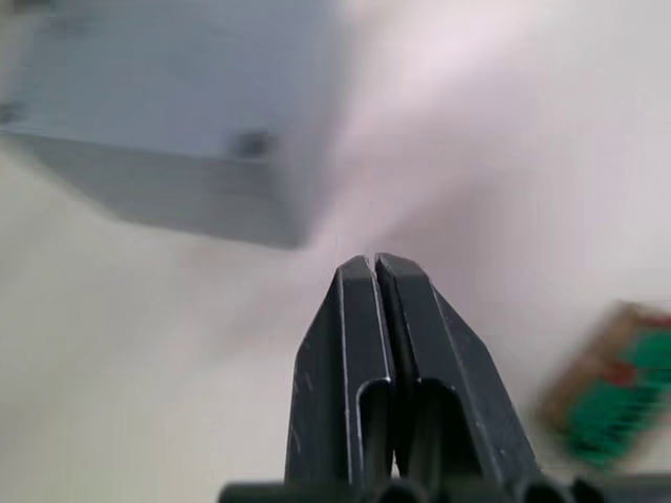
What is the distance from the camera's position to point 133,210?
135 millimetres

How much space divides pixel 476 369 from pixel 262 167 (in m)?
0.061

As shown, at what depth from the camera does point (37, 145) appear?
0.105 m

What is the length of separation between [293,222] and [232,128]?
3.3 cm

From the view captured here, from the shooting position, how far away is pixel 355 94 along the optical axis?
15.1 cm

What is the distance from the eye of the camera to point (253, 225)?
12.3cm

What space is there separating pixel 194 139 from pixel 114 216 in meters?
0.069

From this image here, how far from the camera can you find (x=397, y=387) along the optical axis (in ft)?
0.208

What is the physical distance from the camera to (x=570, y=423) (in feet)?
0.348

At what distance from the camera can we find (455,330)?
0.227 ft

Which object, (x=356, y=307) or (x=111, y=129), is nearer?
(x=356, y=307)

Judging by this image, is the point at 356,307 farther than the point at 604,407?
No

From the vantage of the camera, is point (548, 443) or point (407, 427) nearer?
point (407, 427)

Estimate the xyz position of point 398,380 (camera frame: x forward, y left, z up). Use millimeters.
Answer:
(64, -10, -21)

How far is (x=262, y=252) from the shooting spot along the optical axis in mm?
133

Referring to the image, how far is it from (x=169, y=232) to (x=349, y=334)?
9.9 cm

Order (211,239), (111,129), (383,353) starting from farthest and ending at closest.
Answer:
(211,239), (111,129), (383,353)

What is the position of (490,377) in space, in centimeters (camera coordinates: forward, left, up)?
(6.3, -2.4, -2.0)

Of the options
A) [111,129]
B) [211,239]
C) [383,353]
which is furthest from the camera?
[211,239]

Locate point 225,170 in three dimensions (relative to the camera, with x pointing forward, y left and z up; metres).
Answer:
(0.097, 0.026, 0.018)

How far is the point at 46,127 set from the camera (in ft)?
0.332

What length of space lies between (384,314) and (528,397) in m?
0.067

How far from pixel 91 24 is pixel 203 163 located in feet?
0.190
